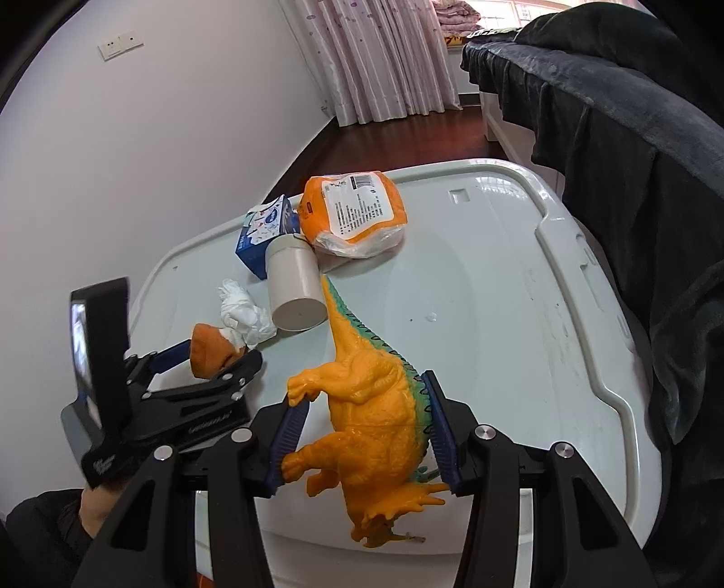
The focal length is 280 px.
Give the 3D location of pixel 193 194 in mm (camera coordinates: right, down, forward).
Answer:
(-559, -387, 720)

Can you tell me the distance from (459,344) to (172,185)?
0.896m

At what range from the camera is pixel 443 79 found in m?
1.209

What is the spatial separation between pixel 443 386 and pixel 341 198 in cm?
19.9

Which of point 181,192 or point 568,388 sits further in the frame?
point 181,192

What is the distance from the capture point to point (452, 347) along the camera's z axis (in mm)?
183

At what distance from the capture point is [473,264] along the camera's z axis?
0.217 meters

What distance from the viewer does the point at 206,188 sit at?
2.521ft

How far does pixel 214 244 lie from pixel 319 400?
0.334m

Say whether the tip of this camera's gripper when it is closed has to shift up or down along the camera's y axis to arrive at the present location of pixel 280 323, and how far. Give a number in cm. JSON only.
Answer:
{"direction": "up", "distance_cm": 2.9}

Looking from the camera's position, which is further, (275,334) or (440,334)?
(275,334)

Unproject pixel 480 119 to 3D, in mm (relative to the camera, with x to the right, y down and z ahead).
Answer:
(663, -1115, 1215)

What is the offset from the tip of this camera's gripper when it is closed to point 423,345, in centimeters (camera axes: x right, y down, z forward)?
(4.0, -1.4, 6.3)

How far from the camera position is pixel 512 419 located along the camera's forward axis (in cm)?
14.2

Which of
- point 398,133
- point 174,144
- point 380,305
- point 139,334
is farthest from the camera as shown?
point 398,133

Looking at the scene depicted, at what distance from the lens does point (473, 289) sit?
0.670 ft

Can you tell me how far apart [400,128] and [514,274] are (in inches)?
62.75

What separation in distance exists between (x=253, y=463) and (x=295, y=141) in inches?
60.75

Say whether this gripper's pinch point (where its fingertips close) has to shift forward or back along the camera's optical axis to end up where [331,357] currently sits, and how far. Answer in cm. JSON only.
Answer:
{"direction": "forward", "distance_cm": 8.2}

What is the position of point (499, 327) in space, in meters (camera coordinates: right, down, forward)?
(0.094, 0.010, 0.179)

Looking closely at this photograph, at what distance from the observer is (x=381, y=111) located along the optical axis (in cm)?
144.4

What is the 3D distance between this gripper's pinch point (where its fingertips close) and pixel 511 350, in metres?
0.105

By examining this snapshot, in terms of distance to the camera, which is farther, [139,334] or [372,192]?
[139,334]

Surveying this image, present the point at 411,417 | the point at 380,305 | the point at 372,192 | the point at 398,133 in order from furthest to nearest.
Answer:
the point at 398,133 → the point at 372,192 → the point at 380,305 → the point at 411,417

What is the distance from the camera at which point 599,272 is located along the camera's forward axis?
165mm

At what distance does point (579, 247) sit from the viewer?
0.182m

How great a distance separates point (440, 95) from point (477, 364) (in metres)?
1.841
